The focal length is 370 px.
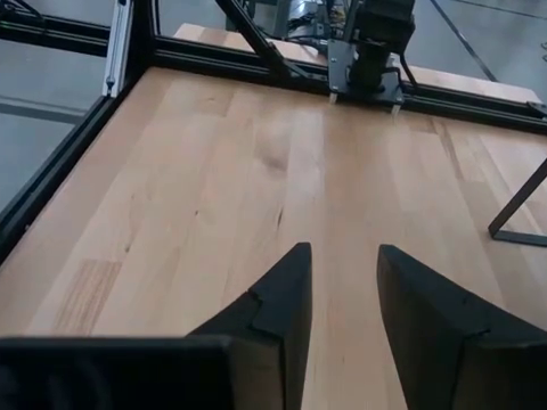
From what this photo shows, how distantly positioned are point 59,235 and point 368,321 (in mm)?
296

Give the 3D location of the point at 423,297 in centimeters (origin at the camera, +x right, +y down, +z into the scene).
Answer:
(2.9, 1.8, 6.9)

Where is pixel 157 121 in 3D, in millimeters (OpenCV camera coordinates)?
(-152, -112, 504)

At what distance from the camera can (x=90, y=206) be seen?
387mm

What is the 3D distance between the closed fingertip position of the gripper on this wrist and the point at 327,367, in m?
0.218

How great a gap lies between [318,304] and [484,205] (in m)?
0.285

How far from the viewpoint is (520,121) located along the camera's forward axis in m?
0.603

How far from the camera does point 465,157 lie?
532 millimetres

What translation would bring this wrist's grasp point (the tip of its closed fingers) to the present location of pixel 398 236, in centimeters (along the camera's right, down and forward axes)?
(12.0, 1.7, 29.6)

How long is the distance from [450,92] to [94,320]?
626 mm

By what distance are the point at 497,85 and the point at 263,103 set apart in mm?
511

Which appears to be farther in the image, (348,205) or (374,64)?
(374,64)

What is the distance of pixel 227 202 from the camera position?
41.1 cm

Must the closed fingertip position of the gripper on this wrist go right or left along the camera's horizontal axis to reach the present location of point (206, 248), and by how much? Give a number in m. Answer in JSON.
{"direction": "left", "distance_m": 0.085}

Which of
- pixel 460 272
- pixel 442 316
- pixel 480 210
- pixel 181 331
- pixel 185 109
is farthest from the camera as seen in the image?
pixel 185 109

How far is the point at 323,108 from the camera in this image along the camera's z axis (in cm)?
58.0

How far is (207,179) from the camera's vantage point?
0.435 meters

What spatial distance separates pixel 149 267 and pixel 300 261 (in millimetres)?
282

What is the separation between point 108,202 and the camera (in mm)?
393

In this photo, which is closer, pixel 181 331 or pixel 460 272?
pixel 181 331

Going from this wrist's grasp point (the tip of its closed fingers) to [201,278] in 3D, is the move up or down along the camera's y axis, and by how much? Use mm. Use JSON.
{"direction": "down", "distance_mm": 48}

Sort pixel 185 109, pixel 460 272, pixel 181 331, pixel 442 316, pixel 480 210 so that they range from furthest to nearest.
pixel 185 109
pixel 480 210
pixel 460 272
pixel 181 331
pixel 442 316

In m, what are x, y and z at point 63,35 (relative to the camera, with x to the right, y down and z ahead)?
(-0.323, -0.262, 0.596)

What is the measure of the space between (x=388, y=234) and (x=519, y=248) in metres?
0.165

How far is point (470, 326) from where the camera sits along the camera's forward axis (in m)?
0.057

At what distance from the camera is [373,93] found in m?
0.585

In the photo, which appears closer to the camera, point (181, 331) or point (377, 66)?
point (181, 331)
